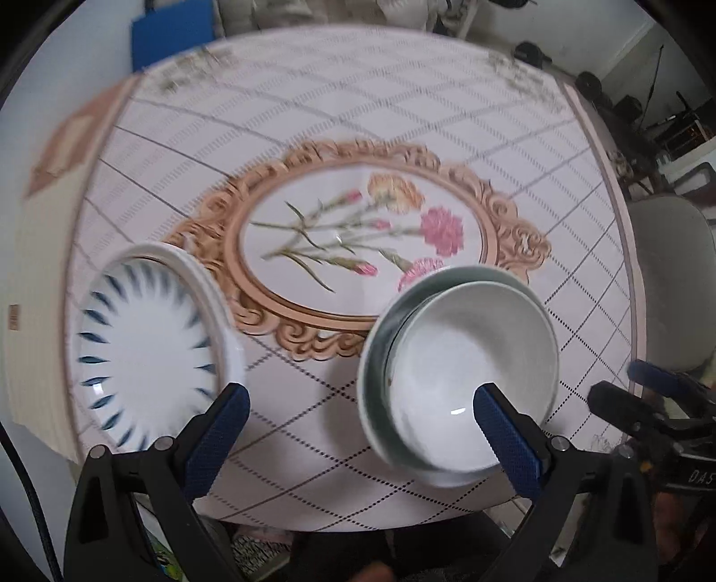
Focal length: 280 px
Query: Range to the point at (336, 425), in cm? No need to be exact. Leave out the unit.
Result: 22
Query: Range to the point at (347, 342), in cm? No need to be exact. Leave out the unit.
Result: 22
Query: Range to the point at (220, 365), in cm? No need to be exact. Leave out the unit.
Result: 17
